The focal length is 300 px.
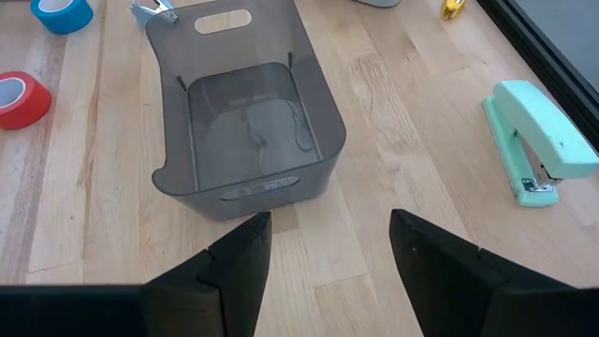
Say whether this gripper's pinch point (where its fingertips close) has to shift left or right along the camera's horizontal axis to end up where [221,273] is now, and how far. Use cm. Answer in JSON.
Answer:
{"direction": "left", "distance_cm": 2.7}

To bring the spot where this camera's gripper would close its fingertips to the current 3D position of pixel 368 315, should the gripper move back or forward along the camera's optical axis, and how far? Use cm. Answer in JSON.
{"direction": "forward", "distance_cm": 12.6}

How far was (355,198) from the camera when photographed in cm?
27.9

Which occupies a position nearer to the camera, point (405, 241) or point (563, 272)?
point (405, 241)

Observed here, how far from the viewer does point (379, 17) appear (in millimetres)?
391

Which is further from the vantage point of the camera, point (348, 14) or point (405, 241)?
point (348, 14)

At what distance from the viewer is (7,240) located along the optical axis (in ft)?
0.887

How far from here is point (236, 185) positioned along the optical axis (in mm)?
204

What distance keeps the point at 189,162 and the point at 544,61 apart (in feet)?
1.285

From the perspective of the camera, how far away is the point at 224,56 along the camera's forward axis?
33.5 cm

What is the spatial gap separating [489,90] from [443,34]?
9.6 cm

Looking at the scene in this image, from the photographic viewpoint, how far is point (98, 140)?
317 mm

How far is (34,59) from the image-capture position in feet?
1.228

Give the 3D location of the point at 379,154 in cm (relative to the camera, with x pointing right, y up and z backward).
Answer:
(7.8, 1.6, -29.9)

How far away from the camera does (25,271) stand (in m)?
0.257

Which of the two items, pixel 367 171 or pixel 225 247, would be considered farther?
pixel 367 171

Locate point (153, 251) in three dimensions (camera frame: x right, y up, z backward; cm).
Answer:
(-12.8, -7.0, -26.2)

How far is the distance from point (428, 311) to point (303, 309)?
0.579 feet

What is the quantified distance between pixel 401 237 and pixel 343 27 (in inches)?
13.95

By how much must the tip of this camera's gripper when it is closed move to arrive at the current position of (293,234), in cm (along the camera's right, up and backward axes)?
(-1.7, -3.7, -15.6)

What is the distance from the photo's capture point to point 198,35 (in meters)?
0.308

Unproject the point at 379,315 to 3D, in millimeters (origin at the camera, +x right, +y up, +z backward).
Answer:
(61, -113, -234)

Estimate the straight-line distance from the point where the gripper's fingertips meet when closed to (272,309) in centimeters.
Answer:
16.2

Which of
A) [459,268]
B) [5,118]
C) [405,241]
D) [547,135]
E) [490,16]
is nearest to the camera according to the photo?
[459,268]

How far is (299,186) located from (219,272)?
177 millimetres

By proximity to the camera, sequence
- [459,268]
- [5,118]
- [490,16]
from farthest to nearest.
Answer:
[490,16], [5,118], [459,268]

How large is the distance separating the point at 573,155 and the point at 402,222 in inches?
8.67
